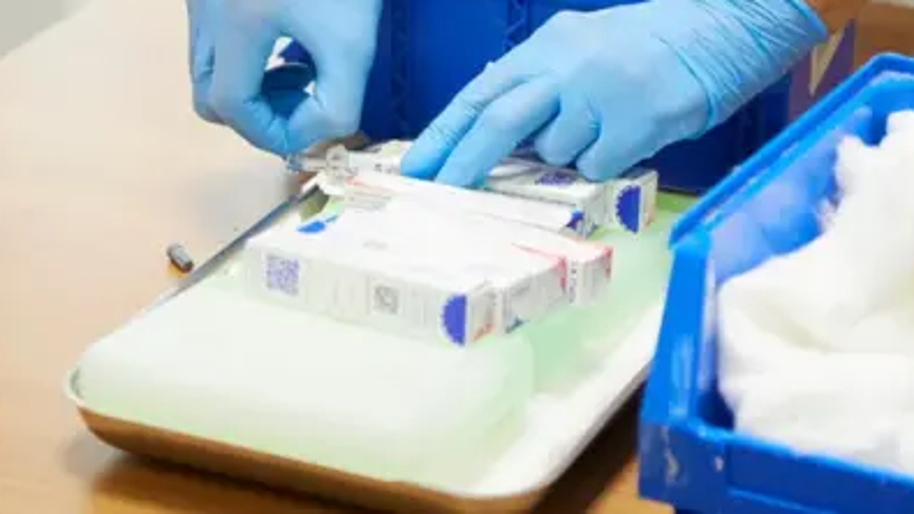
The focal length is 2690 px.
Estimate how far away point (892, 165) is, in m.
1.02
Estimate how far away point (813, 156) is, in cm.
104.0
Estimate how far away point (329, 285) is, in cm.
106.2
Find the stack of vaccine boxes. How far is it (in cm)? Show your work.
Pixel: (452, 253)
Endpoints: (244, 276), (646, 221)
Span in pixels = sqrt((646 - 244)**2 + (276 - 221)**2) = 406 px
True span ~ 16.3 cm
Depth = focal length * true span / span in pixels = 2690 * 16.3 / 406 = 108.0 cm
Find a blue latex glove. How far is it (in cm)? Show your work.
Pixel: (621, 77)
Endpoints: (403, 160), (811, 12)
Span in pixels = sqrt((811 - 403)**2 + (160 - 12)**2) = 434 px
True span ~ 19.4 cm
Depth = focal length * true span / span in pixels = 2690 * 19.4 / 434 = 120.2 cm
